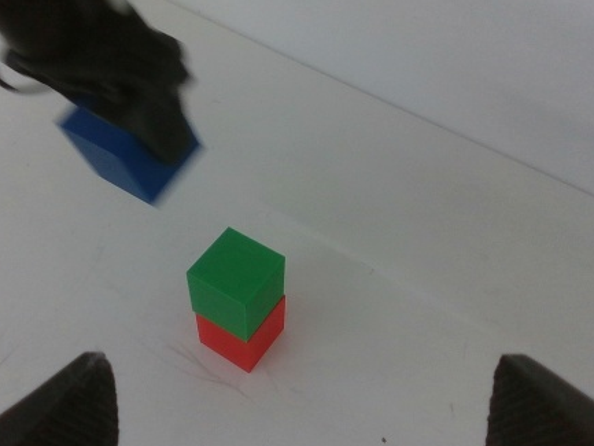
camera-nearest of the surface at (x=166, y=185) and the surface at (x=280, y=441) ... the surface at (x=166, y=185)
the surface at (x=254, y=390) range from camera ... 47.2 centimeters
the surface at (x=355, y=368) camera range ... 49.1 centimeters
the surface at (x=238, y=354) distance from lens ... 47.0 centimeters
deeper object, the surface at (x=578, y=401) vs the surface at (x=155, y=179) ... the surface at (x=155, y=179)
the surface at (x=355, y=368) ↔ the surface at (x=166, y=185) distance ... 23.4 centimeters
distance from the surface at (x=155, y=179) to the surface at (x=578, y=401) ... 27.1 centimeters
